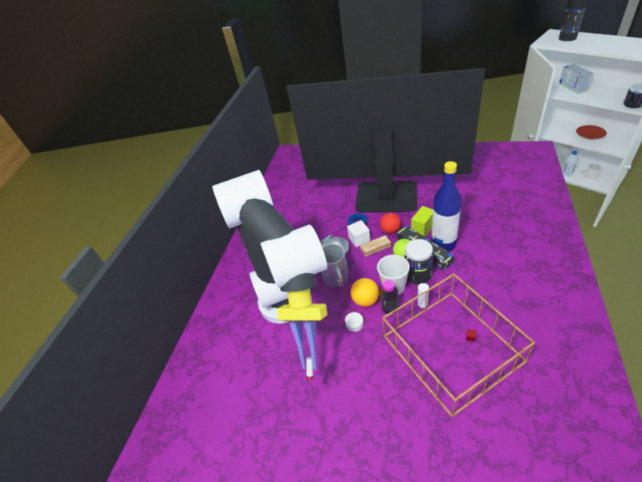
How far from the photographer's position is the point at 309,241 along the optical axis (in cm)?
83.5

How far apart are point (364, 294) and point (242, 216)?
1.339ft

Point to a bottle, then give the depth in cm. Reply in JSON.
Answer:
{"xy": [446, 210], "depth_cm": 112.2}

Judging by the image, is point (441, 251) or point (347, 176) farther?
point (347, 176)

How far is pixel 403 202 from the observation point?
4.655 feet

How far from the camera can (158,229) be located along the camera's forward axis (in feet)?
3.444

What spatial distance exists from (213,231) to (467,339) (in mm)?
840

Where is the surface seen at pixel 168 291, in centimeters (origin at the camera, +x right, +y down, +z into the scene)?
(-42.2, 13.9, 110.5)

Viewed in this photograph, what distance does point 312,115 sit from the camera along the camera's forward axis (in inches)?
50.06

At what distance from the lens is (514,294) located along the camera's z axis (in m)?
1.097

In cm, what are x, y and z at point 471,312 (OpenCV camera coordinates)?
(40.6, 19.2, 107.4)

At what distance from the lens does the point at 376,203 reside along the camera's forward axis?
4.717ft

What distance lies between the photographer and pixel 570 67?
227.9cm

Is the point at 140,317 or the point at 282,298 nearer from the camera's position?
the point at 140,317

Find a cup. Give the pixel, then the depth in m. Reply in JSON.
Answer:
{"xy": [394, 271], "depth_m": 1.174}

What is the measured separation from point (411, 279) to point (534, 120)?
1.640 meters

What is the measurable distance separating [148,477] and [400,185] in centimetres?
116.8

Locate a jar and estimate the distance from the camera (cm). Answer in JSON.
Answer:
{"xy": [419, 261], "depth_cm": 109.9}

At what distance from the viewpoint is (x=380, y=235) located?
4.380 feet

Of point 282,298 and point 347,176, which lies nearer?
point 282,298
